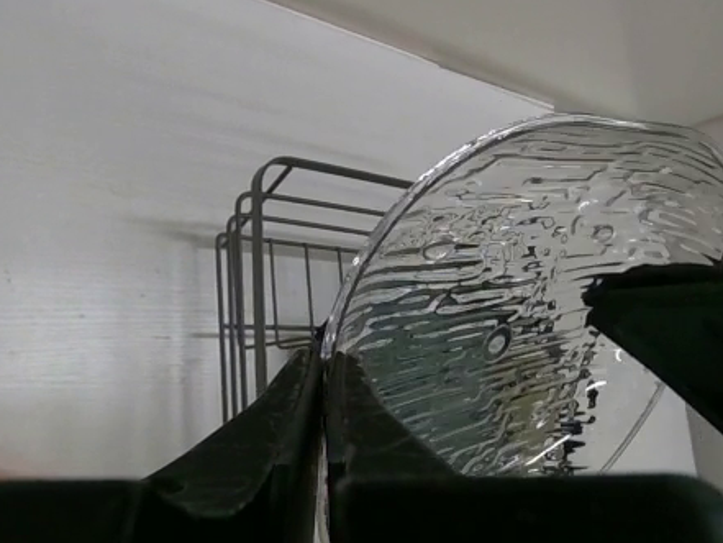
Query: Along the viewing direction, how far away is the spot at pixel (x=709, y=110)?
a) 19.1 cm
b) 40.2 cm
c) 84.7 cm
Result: c
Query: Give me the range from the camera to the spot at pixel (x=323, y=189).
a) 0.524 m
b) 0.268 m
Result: a
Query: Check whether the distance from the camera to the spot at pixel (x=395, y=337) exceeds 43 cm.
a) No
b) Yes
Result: a
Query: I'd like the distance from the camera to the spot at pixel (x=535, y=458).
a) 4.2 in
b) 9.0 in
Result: b
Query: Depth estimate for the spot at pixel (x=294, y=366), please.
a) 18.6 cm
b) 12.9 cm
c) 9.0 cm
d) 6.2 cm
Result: b
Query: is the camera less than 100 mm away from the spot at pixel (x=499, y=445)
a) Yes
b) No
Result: b
